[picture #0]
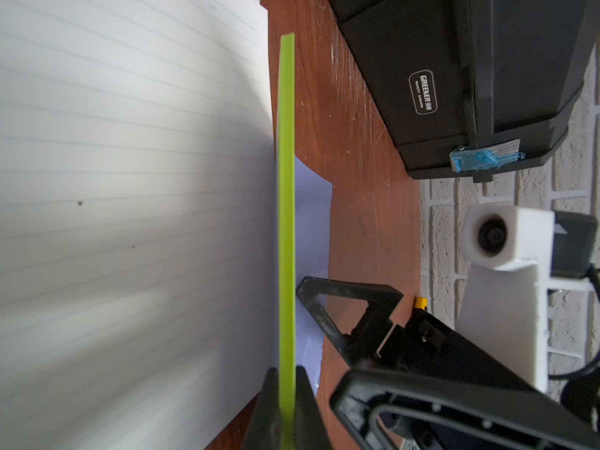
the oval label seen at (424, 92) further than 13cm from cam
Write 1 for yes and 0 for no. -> 1
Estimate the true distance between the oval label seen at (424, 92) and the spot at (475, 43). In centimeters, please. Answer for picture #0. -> 6.0
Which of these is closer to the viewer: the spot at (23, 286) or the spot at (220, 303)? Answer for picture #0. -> spot at (23, 286)
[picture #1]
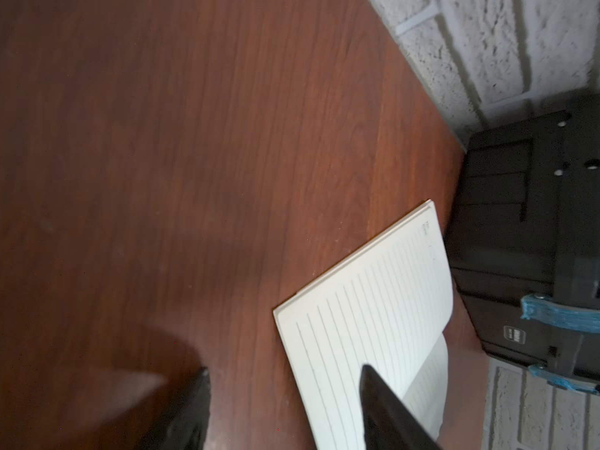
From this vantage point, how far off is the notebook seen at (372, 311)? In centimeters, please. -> 18.2
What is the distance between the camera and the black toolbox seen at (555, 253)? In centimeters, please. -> 22.6
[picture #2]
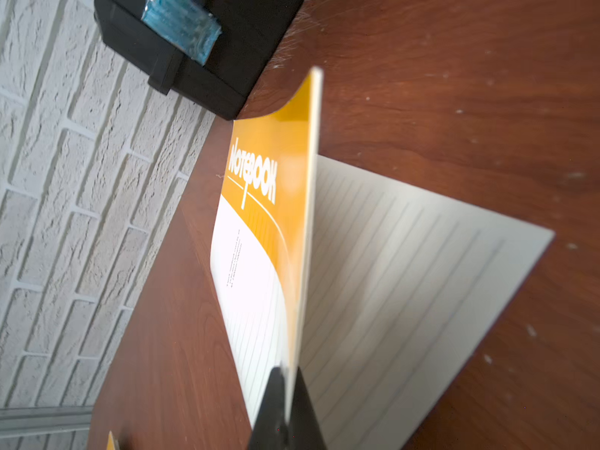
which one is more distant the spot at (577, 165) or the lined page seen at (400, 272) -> lined page seen at (400, 272)
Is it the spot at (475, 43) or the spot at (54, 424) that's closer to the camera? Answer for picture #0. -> spot at (54, 424)
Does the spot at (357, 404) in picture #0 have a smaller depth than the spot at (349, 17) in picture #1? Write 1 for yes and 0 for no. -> 1
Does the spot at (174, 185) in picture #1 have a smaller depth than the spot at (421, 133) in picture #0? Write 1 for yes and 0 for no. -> 1
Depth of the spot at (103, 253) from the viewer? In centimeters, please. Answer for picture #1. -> 7.4
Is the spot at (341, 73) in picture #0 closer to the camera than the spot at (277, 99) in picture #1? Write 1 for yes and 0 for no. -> 0
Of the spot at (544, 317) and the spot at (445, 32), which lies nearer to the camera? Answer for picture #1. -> spot at (445, 32)
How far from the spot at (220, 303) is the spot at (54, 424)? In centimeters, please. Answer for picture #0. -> 6.8
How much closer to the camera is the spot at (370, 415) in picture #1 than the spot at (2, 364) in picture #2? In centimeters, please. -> 40.0
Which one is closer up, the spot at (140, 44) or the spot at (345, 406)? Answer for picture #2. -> spot at (345, 406)
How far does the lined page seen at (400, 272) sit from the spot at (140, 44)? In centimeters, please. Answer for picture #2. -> 34.1
